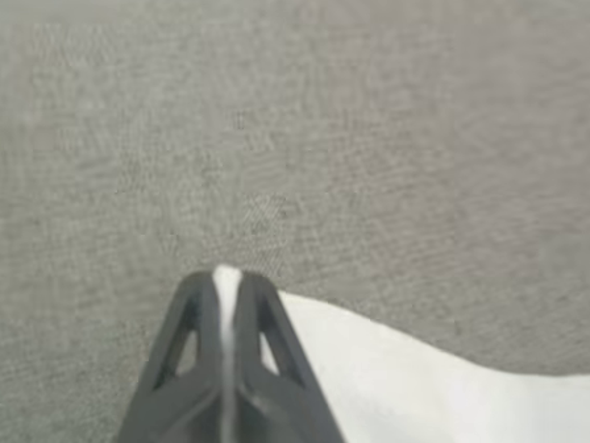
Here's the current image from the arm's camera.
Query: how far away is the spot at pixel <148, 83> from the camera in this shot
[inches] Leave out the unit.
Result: 6
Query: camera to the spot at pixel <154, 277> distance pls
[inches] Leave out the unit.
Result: 5
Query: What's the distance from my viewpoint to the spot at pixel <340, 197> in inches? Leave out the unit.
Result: 6
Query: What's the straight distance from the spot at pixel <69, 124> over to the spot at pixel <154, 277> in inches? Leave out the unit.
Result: 2
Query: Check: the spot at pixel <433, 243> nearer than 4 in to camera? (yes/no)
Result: No.
